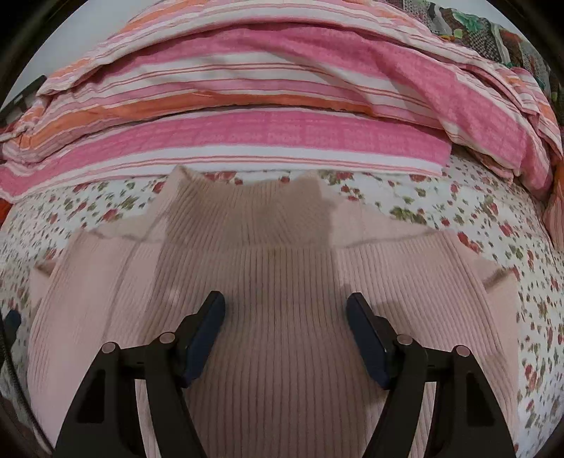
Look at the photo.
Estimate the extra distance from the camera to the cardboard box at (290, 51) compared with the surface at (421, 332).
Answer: no cardboard box in view
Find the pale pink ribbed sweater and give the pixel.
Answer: (282, 254)
